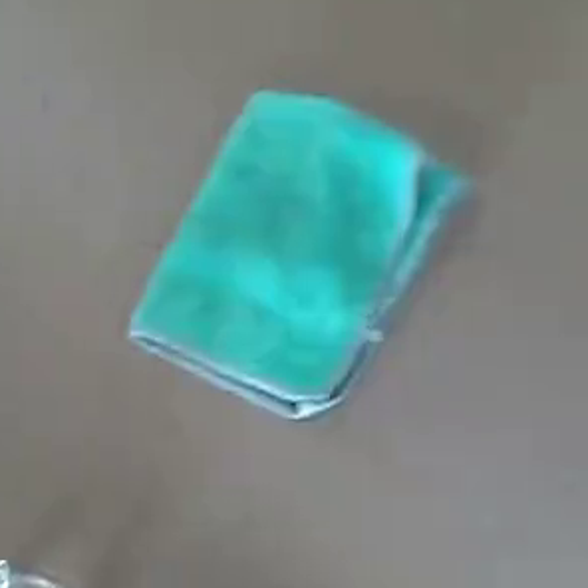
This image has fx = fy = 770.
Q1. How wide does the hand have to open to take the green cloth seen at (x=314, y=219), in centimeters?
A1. Something like 11.2 centimeters.

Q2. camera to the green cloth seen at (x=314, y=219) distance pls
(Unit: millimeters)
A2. The green cloth seen at (x=314, y=219) sits about 371 millimeters away.

